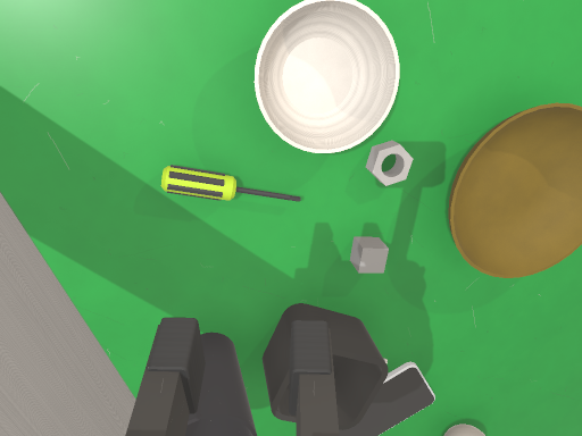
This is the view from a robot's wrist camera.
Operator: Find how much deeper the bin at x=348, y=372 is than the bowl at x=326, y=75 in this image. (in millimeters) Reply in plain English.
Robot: Approximately 101 millimeters.
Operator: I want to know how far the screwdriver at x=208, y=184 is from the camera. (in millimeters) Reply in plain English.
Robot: Maybe 324 millimeters.
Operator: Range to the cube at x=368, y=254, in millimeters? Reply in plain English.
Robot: 370 millimeters or so.
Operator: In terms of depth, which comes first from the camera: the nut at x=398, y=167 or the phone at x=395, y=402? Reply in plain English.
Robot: the nut
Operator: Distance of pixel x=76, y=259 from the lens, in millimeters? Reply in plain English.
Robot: Somewhere near 348 millimeters.
